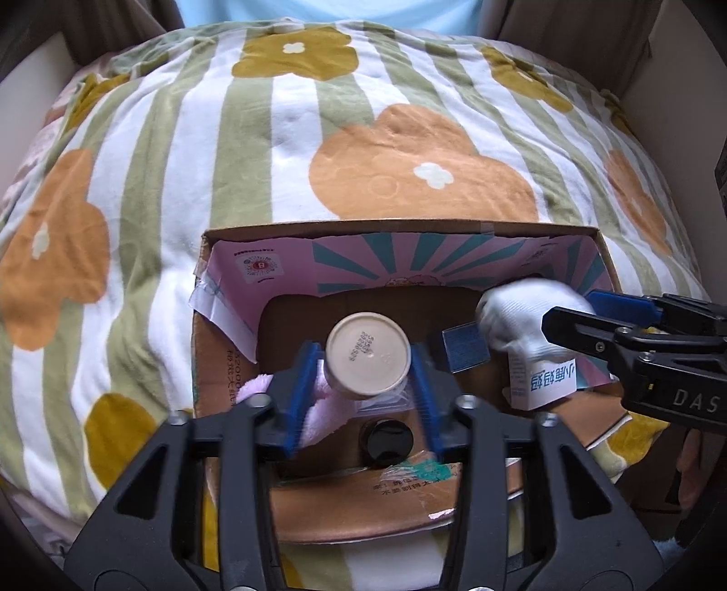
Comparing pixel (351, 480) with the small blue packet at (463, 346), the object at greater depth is the small blue packet at (463, 346).
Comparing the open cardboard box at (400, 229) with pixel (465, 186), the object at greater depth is pixel (465, 186).
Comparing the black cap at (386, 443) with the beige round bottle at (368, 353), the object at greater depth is the black cap.
